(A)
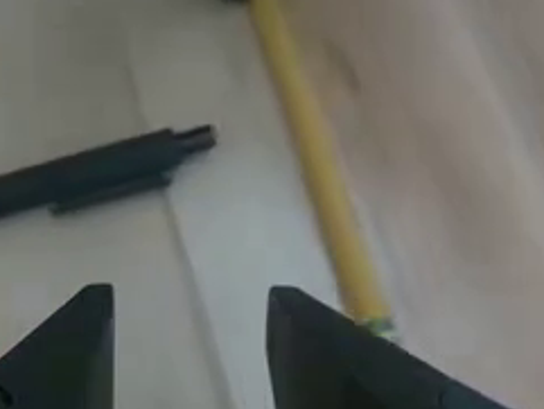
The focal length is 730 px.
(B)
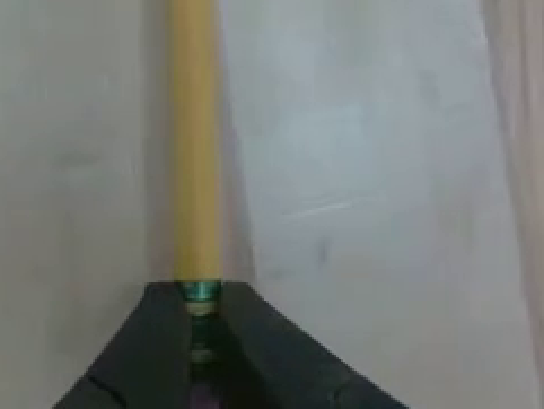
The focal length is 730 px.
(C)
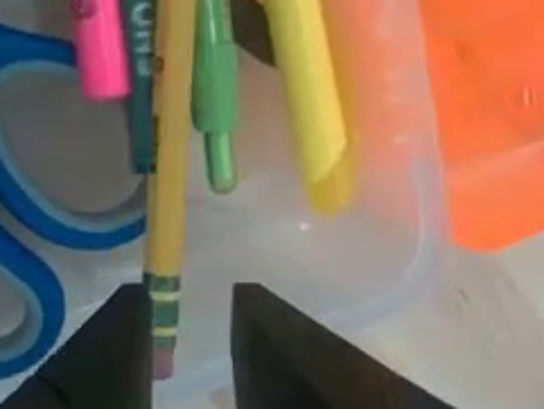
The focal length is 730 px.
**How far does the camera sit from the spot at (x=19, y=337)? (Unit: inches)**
About 5.9 inches.

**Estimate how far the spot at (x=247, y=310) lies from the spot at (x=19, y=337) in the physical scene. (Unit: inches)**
About 2.9 inches.

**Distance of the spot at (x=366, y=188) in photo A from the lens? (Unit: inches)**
About 7.3 inches.

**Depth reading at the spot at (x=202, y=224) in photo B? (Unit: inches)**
About 4.6 inches.

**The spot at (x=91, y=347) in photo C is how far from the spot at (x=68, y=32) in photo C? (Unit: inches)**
About 3.5 inches.

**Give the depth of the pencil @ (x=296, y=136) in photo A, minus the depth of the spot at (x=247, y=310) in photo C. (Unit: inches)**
3.5 inches.

